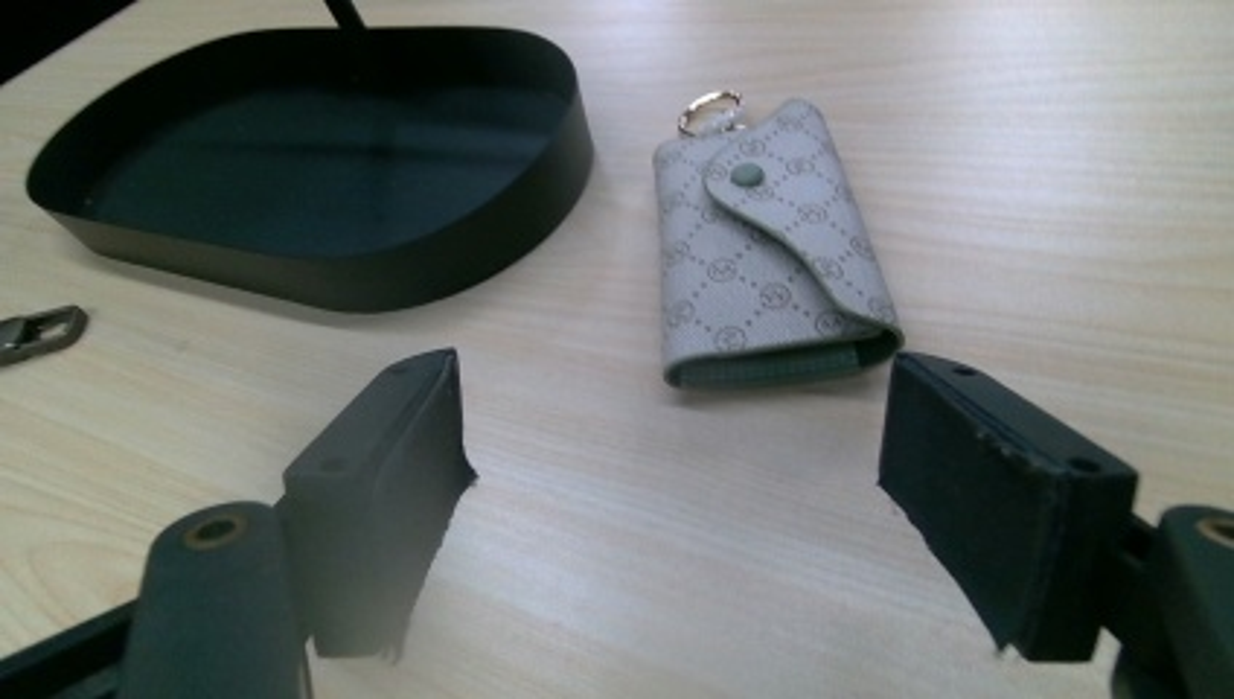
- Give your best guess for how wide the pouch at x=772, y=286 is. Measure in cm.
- 6.2 centimeters
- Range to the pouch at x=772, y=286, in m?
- 0.180 meters
